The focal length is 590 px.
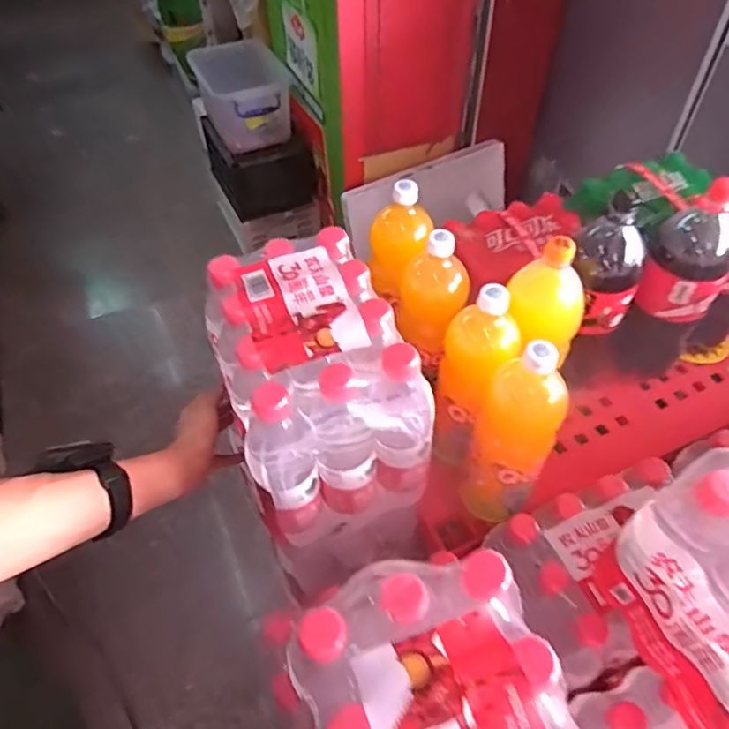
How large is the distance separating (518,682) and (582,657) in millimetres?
315

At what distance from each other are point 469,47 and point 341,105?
39.3 centimetres

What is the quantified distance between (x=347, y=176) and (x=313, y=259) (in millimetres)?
1263

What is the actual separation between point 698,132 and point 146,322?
5.668 feet

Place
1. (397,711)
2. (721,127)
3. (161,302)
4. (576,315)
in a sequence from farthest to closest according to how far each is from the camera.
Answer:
1. (161,302)
2. (721,127)
3. (576,315)
4. (397,711)

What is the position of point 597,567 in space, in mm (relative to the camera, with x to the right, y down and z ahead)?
(246, 214, 628)

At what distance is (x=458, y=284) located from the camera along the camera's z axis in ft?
2.405

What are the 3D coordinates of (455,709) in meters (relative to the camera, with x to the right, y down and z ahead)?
(0.055, 0.206, 0.356)

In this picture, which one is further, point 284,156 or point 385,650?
point 284,156

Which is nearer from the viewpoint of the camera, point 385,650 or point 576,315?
point 385,650

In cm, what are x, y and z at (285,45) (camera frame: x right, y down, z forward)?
(-25.0, -100.9, 188.0)

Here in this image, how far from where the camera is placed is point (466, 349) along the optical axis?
674 millimetres

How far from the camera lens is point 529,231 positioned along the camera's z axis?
2.987 feet

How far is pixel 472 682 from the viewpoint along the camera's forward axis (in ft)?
1.191

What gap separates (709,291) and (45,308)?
2.014m

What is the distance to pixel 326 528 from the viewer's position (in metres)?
0.633

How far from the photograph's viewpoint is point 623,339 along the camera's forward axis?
88.0 cm

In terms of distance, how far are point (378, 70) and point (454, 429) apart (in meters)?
1.235

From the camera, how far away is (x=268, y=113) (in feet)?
6.231

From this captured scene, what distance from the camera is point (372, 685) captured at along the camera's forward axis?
1.202ft

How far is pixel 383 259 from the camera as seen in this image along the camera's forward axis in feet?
2.659

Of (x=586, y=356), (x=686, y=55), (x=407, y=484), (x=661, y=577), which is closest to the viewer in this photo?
(x=661, y=577)

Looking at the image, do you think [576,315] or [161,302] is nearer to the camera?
[576,315]
